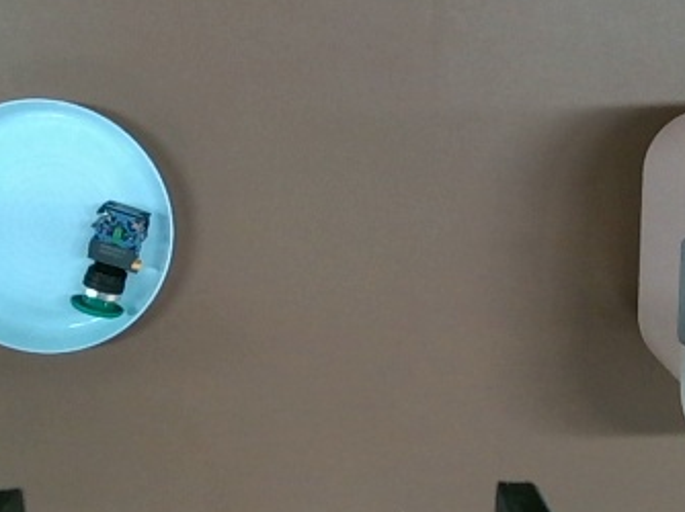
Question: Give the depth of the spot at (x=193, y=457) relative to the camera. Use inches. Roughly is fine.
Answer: 24 inches

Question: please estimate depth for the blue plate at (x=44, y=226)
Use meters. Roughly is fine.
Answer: 0.57 meters

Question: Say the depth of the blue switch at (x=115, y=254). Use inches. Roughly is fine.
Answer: 22 inches

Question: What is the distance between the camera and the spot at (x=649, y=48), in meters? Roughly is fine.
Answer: 0.57 meters

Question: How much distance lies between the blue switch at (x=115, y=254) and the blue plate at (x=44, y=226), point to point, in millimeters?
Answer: 67 millimeters

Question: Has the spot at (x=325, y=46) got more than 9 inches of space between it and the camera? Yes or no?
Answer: Yes

